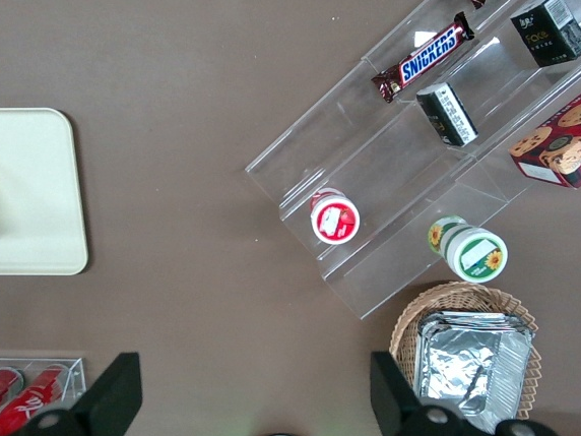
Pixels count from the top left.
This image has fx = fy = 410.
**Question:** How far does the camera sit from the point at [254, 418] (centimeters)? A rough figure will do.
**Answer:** 69 centimeters

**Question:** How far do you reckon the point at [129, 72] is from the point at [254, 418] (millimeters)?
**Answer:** 585 millimeters

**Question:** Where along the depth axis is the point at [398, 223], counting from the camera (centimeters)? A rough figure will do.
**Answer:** 59 centimeters

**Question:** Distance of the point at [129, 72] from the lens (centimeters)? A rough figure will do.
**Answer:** 56 centimeters

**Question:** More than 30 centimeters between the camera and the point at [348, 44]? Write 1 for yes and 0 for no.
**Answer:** 1

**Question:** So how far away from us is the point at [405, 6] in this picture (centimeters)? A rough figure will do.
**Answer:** 53 centimeters

